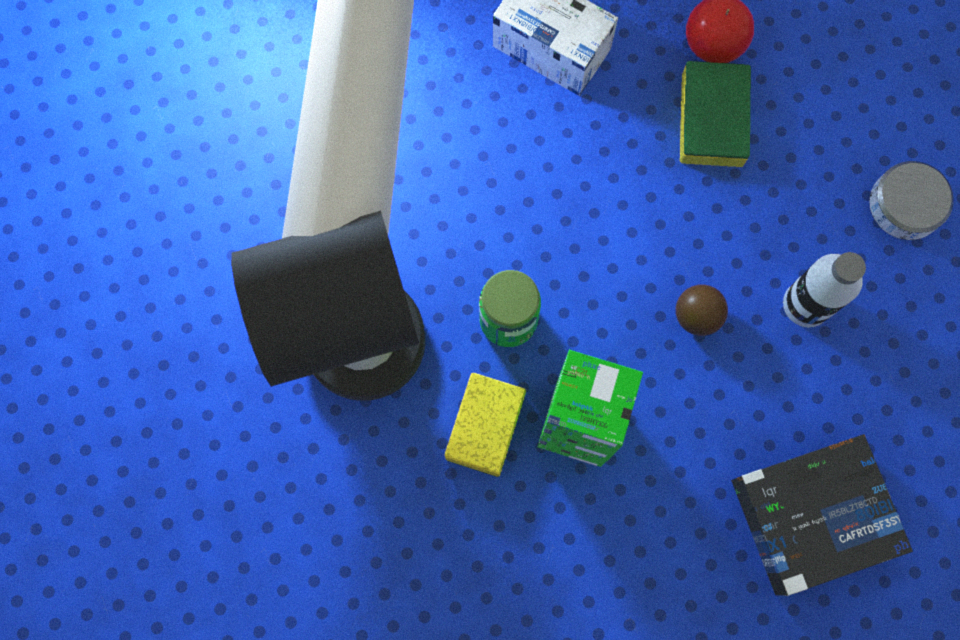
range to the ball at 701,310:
3.9 feet
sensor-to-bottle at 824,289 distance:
3.7 feet
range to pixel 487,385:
3.9 feet
